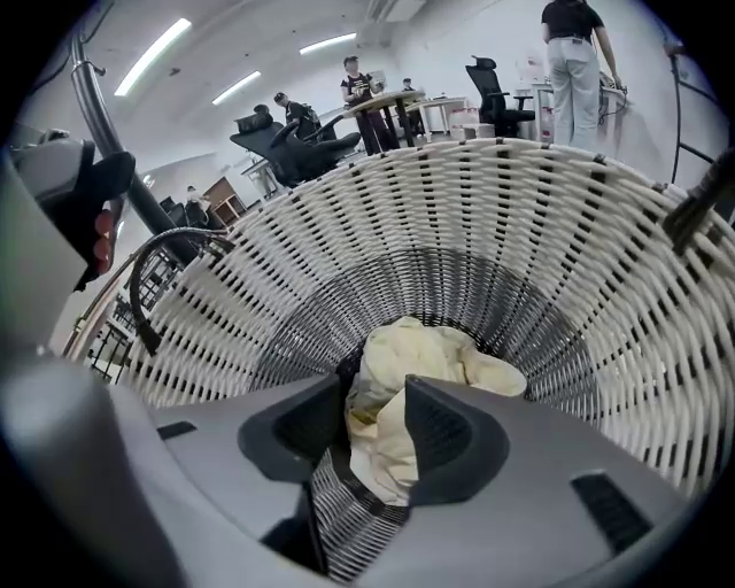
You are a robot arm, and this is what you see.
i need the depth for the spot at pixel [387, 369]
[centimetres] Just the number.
26.0
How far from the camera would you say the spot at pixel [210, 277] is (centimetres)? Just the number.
14.3
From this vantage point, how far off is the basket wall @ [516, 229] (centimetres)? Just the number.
13.3
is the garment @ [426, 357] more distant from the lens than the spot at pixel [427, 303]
No
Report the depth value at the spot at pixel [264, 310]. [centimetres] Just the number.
19.8
